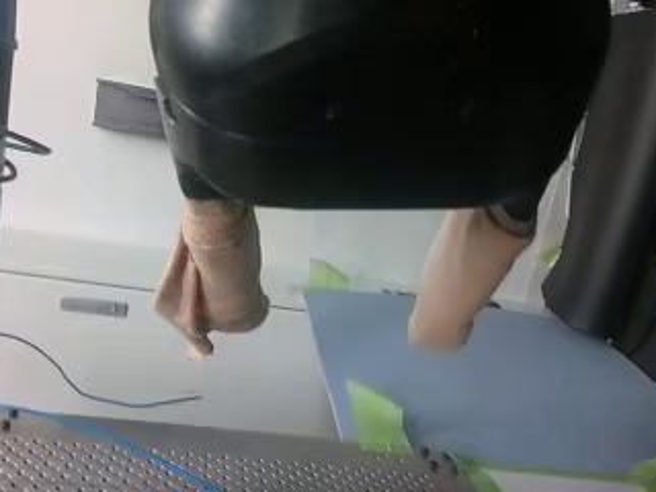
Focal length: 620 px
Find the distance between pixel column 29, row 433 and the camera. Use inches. 25.8
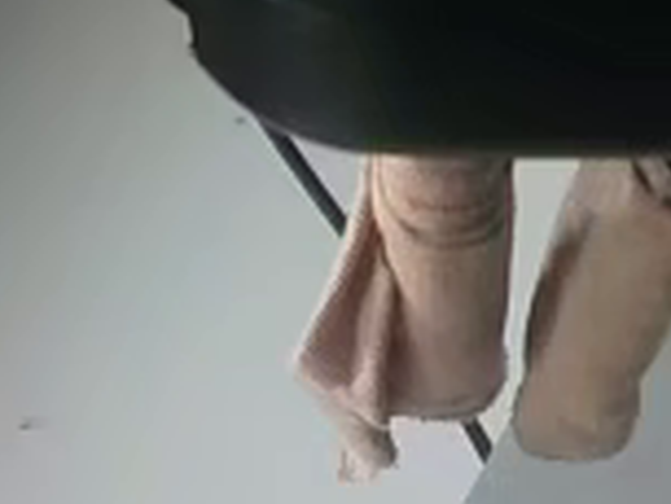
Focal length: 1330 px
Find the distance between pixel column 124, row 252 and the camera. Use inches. 56.4
